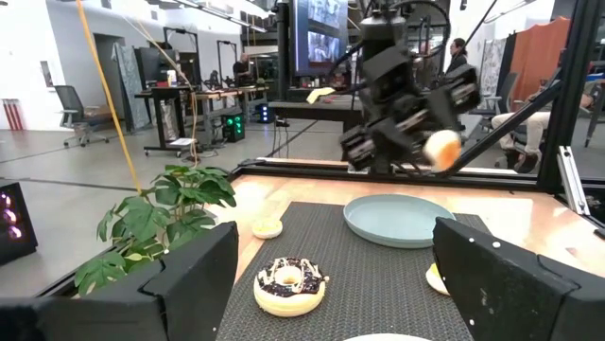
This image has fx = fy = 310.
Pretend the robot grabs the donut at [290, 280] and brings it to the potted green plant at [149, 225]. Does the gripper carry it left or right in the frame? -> left
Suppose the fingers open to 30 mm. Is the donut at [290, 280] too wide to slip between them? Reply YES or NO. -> YES
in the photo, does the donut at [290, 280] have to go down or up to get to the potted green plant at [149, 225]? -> up
